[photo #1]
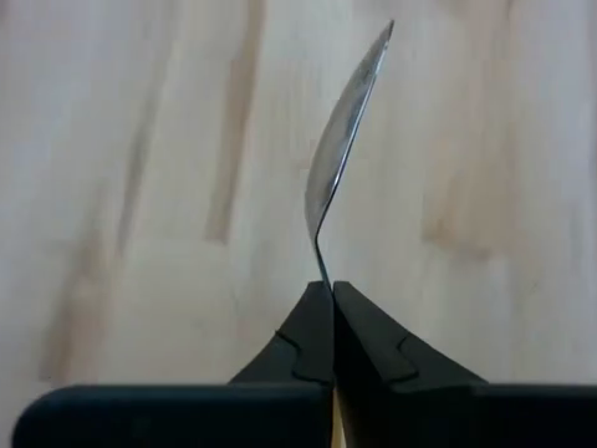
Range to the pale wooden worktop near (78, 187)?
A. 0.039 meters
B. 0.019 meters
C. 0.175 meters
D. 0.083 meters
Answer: C
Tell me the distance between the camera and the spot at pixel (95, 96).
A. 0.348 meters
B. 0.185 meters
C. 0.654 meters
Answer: B
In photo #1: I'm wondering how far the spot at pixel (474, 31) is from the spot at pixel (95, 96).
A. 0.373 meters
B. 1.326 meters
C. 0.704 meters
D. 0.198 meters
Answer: D
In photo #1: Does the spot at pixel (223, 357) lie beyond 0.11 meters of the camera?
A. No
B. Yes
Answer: B
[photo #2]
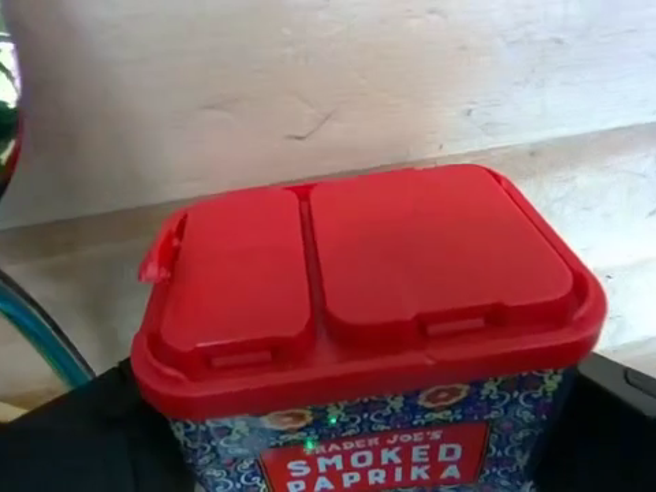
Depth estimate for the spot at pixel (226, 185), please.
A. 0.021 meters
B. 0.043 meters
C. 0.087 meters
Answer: C
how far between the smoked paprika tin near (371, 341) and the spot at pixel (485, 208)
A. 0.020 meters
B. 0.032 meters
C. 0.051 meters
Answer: B
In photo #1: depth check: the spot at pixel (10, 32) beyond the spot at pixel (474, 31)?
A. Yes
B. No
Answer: B
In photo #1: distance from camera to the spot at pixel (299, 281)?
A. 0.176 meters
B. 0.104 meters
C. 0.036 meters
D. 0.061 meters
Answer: A
